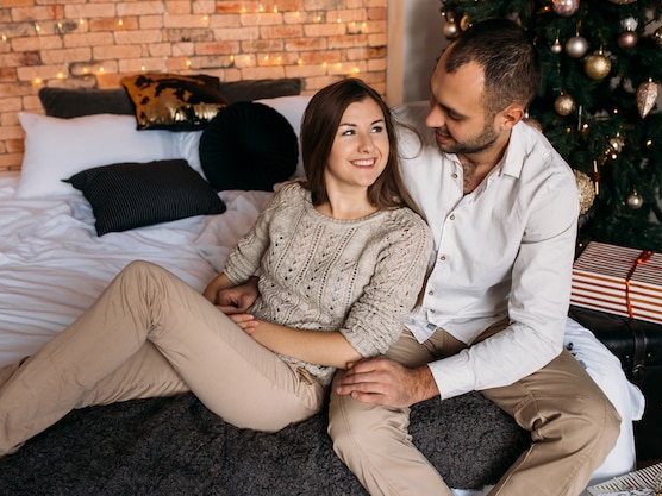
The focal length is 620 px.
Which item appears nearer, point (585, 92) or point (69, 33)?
point (585, 92)

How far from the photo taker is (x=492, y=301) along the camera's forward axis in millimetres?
1540

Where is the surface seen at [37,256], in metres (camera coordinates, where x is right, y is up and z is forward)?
(-0.99, -0.03, 2.09)

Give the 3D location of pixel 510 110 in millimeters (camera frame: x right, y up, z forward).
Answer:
(398, 307, 1390)

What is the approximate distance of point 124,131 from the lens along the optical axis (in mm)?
2712

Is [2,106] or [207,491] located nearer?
[207,491]

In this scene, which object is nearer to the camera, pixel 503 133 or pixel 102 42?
pixel 503 133

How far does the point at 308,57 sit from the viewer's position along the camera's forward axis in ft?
11.1

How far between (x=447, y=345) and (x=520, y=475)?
38 centimetres

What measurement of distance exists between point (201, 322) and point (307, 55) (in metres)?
2.41

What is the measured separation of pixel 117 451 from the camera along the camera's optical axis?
1255 millimetres

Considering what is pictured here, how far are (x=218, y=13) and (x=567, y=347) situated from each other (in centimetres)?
249

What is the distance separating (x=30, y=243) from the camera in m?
2.19

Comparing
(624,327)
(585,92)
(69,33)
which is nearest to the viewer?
(624,327)

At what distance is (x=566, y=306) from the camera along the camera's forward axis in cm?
137

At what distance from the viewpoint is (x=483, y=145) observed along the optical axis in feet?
4.68

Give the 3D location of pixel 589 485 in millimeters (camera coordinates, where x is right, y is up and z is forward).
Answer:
(596, -548, 1443)

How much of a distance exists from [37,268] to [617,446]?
176 cm

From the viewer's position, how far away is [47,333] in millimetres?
1637

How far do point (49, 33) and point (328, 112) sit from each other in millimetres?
2311

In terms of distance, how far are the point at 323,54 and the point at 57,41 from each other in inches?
53.4

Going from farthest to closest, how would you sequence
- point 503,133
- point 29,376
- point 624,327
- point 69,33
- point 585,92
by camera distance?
point 69,33 → point 585,92 → point 624,327 → point 503,133 → point 29,376

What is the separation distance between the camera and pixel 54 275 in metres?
1.96
